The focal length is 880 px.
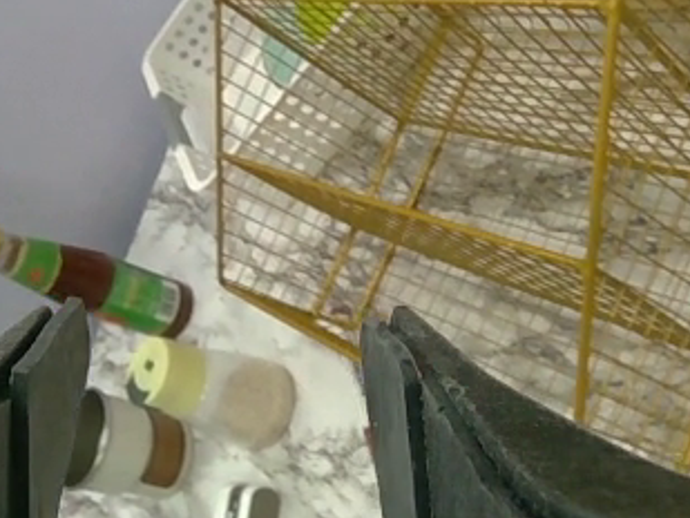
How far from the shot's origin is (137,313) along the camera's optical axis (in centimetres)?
70.7

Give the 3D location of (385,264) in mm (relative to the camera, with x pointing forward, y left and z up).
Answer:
(599, -26, -3)

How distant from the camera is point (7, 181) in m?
0.815

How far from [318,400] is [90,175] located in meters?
0.400

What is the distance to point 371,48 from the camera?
1.853 ft

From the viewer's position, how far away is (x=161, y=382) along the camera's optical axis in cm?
55.3

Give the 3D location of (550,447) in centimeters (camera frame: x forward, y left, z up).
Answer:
(8.7, -2.0, -1.8)

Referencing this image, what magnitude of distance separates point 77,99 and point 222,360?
0.385 metres

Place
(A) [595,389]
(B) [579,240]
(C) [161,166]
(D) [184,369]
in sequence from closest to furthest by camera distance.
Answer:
1. (A) [595,389]
2. (B) [579,240]
3. (D) [184,369]
4. (C) [161,166]

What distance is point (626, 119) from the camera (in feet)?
1.646

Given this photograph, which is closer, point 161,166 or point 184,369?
point 184,369

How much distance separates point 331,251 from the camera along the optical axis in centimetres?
64.5

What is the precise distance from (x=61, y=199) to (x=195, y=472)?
1.091 ft

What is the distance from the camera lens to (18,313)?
33.32 inches

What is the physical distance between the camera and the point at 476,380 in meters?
0.108

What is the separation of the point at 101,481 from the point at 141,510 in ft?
0.293

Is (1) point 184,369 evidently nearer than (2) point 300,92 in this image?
Yes

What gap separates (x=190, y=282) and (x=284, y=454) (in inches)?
8.11

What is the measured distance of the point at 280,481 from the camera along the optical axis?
607mm

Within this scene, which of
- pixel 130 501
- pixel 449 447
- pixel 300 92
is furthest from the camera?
pixel 130 501

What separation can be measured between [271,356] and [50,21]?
0.413 metres

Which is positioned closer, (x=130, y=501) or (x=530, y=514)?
(x=530, y=514)

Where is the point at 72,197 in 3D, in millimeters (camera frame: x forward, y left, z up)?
(861, 275, 62)
